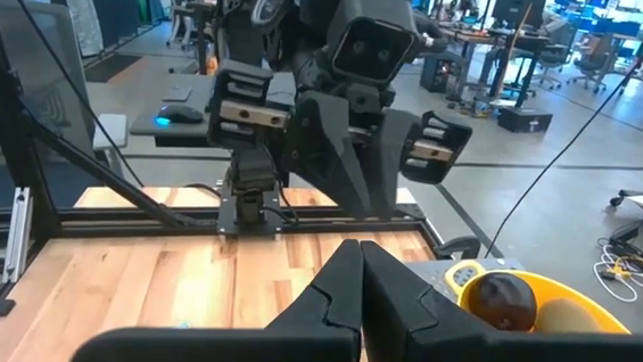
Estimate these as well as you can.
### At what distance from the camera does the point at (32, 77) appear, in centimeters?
133.0 centimeters

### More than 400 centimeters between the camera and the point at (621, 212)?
no

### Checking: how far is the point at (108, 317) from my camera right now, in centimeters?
54.1 centimeters

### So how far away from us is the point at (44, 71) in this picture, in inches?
52.7 inches

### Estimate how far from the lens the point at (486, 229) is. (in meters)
2.414 meters

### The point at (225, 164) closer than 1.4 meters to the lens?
no

